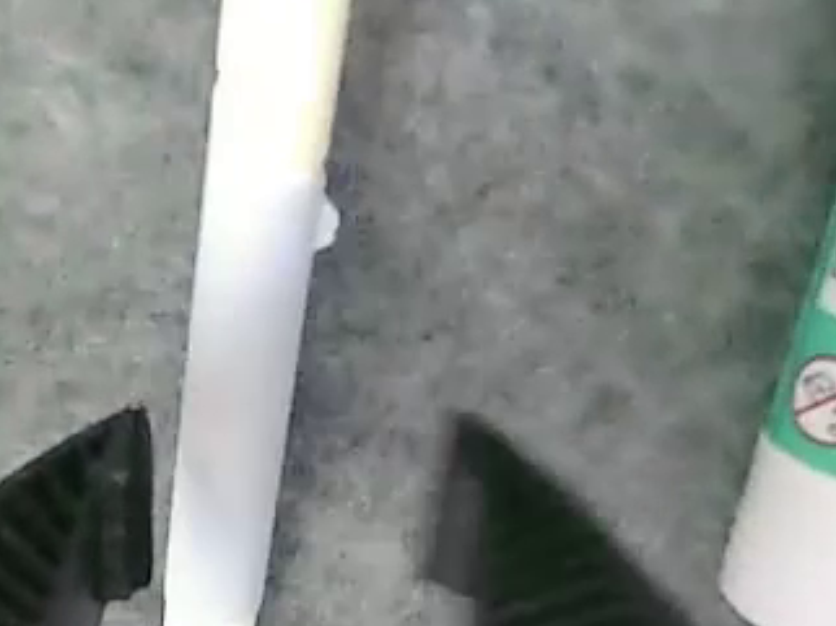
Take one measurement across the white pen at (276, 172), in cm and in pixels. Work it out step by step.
Real size ≈ 1.3 cm
Opposite edges: (205, 164), (327, 178)
Size in pixels = √((327 - 205)² + (178 - 164)²) = 123 px
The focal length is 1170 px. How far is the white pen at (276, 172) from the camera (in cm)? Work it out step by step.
Distance = focal length × real size / size in pixels = 1170 × 1.3 / 123 = 12.4 cm
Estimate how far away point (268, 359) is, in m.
0.13
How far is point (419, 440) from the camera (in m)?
0.15
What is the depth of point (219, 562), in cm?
13.8
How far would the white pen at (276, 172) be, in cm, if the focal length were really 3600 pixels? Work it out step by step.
Distance = focal length × real size / size in pixels = 3600 × 1.3 / 123 = 38.0 cm
